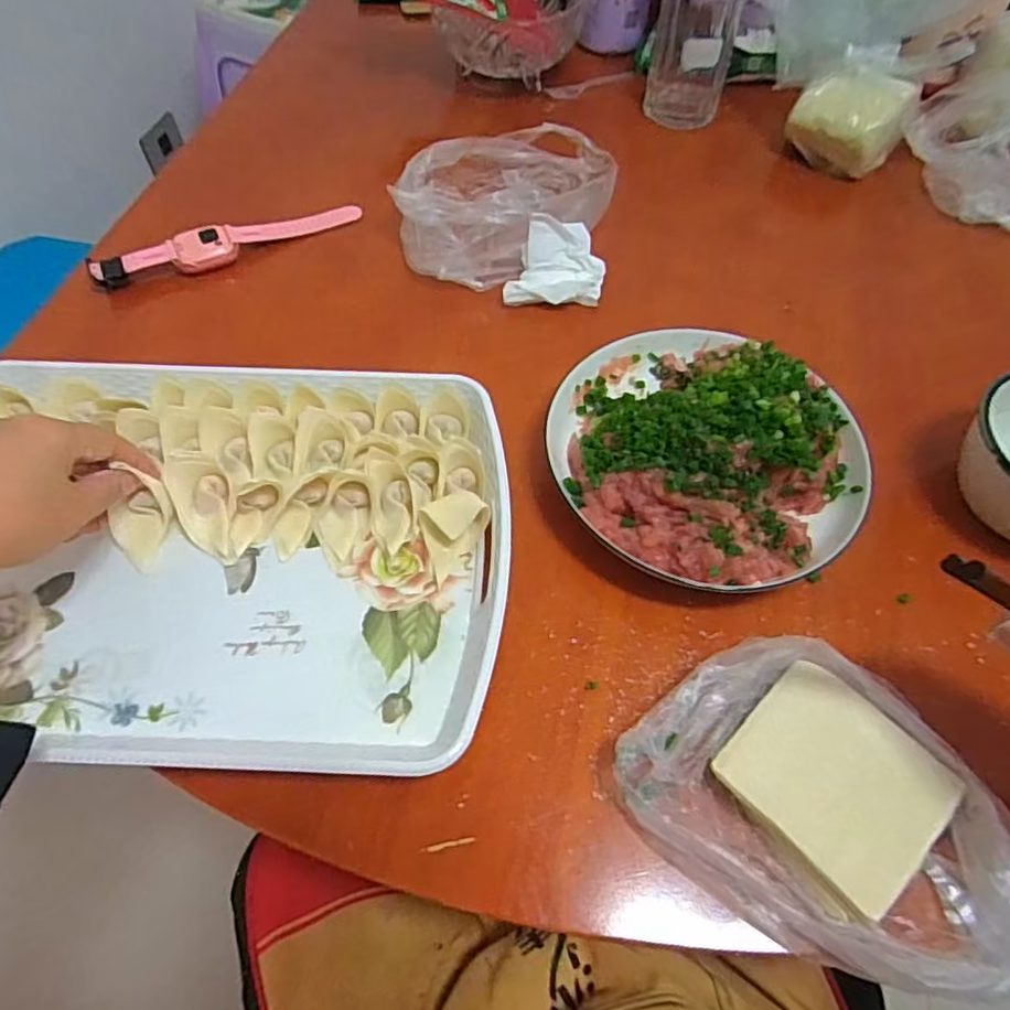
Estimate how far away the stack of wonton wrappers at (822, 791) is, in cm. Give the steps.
Endpoints: (751, 711), (925, 860)
Actual size ≈ 11.4 cm
Size in the image = sqrt((925 - 751)^2 + (860 - 711)^2) = 229 px
Focal length ≈ 670 px
Distance from the camera = focal length * actual size / size in the image = 670 * 11.4 / 229 = 33.4 cm
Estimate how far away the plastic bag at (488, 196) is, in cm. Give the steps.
Endpoints: (388, 190), (614, 190)
Actual size ≈ 18.9 cm
Size in the image = 614 - 388 = 226 px
Distance from the camera = focal length * actual size / size in the image = 670 * 18.9 / 226 = 56.0 cm
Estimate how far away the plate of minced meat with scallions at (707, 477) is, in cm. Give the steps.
Endpoints: (547, 456), (869, 456)
Actual size ≈ 19.9 cm
Size in the image = 869 - 547 = 322 px
Distance from the camera = focal length * actual size / size in the image = 670 * 19.9 / 322 = 41.4 cm
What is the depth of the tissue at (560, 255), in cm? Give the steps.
Endpoints: (503, 287), (602, 286)
Actual size ≈ 7.7 cm
Size in the image = sqrt((602 - 503)^2 + (287 - 286)^2) = 99 px
Distance from the camera = focal length * actual size / size in the image = 670 * 7.7 / 99 = 52.1 cm
